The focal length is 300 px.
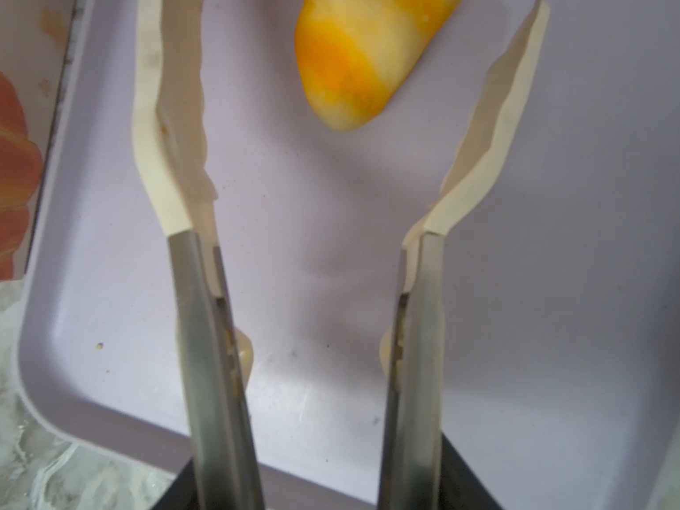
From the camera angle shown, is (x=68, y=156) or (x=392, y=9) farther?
(x=68, y=156)

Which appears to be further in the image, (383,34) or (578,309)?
(578,309)

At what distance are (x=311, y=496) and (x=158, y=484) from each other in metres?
0.075

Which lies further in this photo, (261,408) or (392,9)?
(261,408)

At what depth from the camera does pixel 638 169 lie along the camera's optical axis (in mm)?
127

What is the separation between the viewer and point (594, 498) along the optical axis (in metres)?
0.136

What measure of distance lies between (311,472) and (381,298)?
0.266ft

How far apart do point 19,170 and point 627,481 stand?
0.285 metres

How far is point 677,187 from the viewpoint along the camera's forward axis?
127 mm

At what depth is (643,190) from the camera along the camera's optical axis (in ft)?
0.418

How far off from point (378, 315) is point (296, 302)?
3.6 cm

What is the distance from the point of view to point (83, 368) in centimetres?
13.5

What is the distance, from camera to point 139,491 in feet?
0.464

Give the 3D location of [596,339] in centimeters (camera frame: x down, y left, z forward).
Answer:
(3.3, -10.7, 13.2)

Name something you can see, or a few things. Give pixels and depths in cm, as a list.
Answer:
- glossy yellow-and-cream striped roll (366, 54): 9.9 cm
- flat lilac rectangular tray (321, 206): 12.9 cm

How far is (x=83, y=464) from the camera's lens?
0.141 meters

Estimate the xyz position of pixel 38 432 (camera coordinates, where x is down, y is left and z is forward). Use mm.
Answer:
(82, 148, 140)

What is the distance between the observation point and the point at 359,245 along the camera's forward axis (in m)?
0.130
